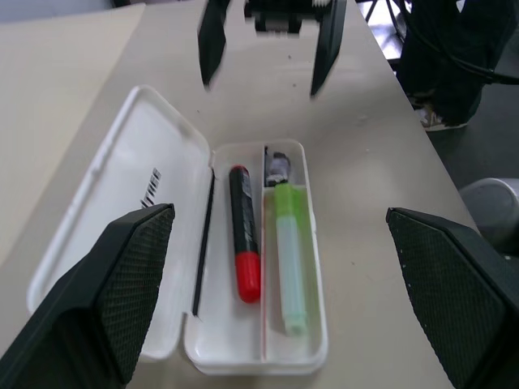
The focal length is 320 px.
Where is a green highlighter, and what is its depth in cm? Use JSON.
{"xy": [285, 194], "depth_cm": 26.4}
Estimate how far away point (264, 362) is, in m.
0.189
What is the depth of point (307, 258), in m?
0.229
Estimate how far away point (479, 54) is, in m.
0.923
